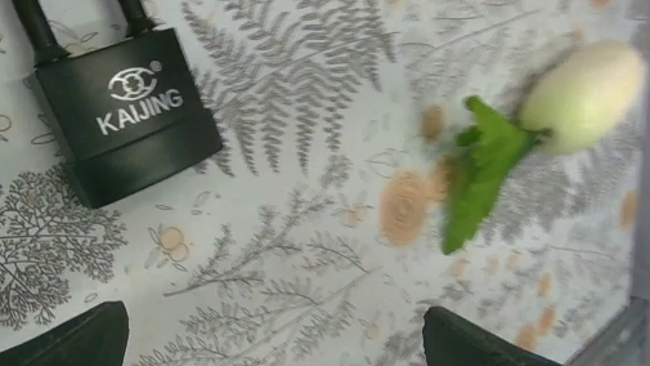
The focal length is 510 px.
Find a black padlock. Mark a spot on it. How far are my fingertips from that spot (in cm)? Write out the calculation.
Where the fingertips would meet: pixel (273, 317), depth: about 14.9 cm
Black padlock: pixel (131, 123), depth: about 17.1 cm
Ahead = object depth - fingertip depth = 17.1 - 14.9 = 2.2 cm
Right of the fingertips: about -4.8 cm
Down from the fingertips: about -6.3 cm
Straight-line distance = sqrt(ahead^2 + right^2 + down^2) = sqrt(2.2^2 + (-4.8)^2 + (-6.3)^2) = 8.2 cm
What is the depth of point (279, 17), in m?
0.229
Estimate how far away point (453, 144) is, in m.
0.325
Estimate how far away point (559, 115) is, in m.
0.332
